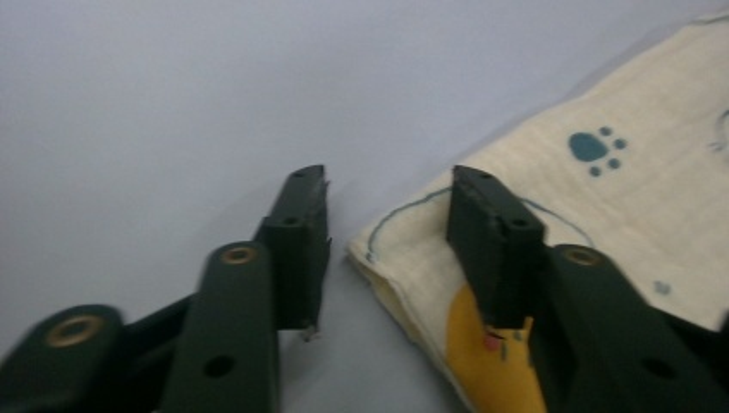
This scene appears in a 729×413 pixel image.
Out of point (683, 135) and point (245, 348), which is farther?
point (683, 135)

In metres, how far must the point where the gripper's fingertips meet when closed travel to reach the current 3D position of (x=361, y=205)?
0.012

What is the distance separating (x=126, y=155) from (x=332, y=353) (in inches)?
3.56

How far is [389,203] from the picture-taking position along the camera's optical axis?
0.116 meters

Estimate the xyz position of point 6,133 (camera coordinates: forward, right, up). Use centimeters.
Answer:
(12.0, -11.6, 2.4)

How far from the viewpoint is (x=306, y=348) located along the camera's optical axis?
10.3cm

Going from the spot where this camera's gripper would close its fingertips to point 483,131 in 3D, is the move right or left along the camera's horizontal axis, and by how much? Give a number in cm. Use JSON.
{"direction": "right", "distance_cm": 3.7}

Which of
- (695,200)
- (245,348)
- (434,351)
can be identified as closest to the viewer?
(245,348)

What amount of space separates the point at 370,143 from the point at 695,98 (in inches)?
4.58

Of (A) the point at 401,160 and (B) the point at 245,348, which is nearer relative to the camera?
(B) the point at 245,348

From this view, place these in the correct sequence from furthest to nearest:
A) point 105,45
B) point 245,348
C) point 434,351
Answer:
point 105,45, point 434,351, point 245,348

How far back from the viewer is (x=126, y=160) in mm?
119

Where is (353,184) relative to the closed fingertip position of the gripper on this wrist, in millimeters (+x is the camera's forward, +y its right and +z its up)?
(12, -8, 2)

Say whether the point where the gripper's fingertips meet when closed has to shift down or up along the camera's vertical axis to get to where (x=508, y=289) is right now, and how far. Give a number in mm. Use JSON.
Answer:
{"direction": "down", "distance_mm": 22}

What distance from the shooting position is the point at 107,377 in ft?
0.175

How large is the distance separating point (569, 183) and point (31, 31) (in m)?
0.195

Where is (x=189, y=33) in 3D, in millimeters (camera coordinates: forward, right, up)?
(139, -66, 65)

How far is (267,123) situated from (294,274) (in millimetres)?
67

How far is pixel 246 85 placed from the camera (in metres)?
0.132

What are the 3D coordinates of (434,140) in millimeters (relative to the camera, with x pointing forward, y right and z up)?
(127, 24, 23)

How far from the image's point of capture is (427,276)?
97 millimetres

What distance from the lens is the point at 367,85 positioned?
134mm

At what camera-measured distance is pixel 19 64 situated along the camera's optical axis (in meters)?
0.131

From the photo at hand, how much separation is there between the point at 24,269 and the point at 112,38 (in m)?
0.086

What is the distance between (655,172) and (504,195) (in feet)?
0.226

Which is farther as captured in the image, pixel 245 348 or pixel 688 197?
pixel 688 197

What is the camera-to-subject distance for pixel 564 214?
109 mm
